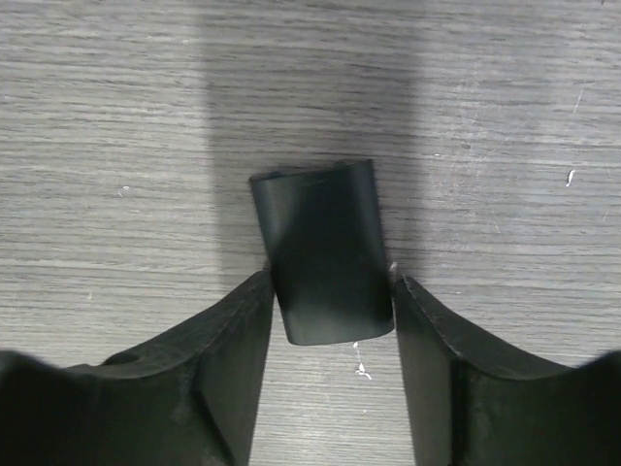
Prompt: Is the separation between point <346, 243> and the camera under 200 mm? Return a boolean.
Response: true

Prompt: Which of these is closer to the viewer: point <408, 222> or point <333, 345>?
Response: point <408, 222>

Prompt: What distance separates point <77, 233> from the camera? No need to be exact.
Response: 151 mm

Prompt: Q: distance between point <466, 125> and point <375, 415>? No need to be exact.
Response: 127 mm

